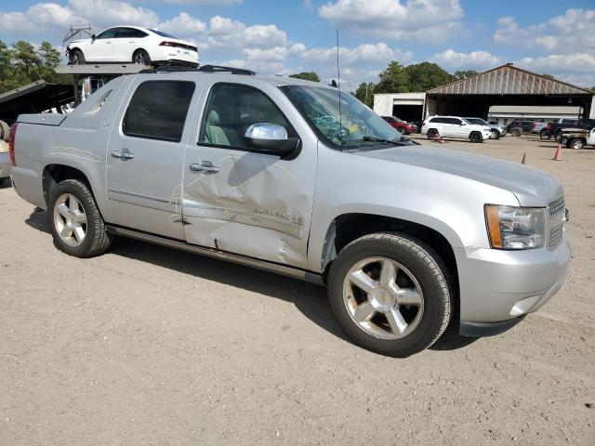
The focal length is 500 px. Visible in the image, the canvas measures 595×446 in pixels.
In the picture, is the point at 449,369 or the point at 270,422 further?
the point at 449,369

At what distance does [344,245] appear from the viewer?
11.9 feet

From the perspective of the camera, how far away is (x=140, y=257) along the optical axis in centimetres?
515

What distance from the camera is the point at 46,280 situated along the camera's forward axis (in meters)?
4.45

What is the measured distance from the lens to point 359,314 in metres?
3.36

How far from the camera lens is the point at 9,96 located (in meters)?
12.1

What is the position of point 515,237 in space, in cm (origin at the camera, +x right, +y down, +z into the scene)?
(128, 8, 291)

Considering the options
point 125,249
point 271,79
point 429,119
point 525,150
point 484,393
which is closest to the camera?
point 484,393

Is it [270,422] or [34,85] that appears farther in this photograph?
[34,85]

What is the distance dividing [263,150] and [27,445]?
7.45 feet

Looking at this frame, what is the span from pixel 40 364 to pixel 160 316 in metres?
0.91

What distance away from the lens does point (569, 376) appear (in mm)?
3094

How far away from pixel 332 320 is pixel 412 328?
83 cm

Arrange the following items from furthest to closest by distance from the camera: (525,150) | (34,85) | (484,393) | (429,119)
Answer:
1. (429,119)
2. (525,150)
3. (34,85)
4. (484,393)

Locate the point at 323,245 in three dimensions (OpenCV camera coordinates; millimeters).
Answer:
(184, 158, 3451)

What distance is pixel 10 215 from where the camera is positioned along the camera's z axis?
6.89m

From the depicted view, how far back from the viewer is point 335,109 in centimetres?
399

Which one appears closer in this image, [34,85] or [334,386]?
[334,386]

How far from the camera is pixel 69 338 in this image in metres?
3.40

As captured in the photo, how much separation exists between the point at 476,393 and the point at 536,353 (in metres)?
0.74

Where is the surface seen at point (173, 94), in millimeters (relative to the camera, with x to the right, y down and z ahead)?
(-1056, -1096, 4227)

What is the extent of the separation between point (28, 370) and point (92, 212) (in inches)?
78.2

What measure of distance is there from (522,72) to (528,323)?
4948 cm
